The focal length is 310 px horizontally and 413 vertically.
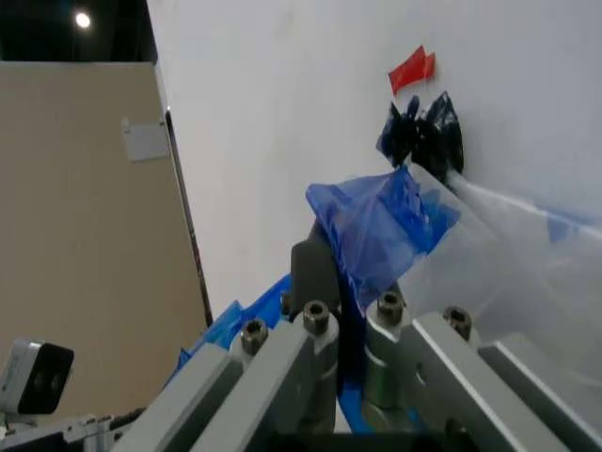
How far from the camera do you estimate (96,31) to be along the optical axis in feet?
12.346

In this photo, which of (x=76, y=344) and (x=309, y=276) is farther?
(x=76, y=344)

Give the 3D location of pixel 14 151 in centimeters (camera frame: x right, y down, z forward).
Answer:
(-164.0, -34.2, 174.0)

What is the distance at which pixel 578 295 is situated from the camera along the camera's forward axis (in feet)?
0.841

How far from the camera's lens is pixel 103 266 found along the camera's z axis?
1.883 metres

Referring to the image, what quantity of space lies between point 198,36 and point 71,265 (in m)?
1.616

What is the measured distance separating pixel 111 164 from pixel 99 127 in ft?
0.649

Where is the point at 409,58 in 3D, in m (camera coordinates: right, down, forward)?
(0.137, -0.157, 0.371)

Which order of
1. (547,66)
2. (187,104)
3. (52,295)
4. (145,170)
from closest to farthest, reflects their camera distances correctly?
(547,66), (187,104), (52,295), (145,170)

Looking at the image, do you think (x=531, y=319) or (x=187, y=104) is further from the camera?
(x=187, y=104)

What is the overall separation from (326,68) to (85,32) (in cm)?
453.1

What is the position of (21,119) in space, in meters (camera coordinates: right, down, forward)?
(-1.638, -0.492, 1.779)

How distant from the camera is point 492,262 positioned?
30.3cm

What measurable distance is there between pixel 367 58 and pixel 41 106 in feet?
7.291

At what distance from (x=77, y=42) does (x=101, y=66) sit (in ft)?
8.033

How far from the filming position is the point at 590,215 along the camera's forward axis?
266mm

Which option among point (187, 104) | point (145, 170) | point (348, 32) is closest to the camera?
point (348, 32)

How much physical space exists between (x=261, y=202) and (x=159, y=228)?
168.3 centimetres

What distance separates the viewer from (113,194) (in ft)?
6.459

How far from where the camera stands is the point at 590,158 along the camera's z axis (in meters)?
0.262

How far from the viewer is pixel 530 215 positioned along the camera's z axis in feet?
0.915

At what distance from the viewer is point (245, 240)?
725 millimetres

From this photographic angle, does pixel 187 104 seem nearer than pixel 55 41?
Yes
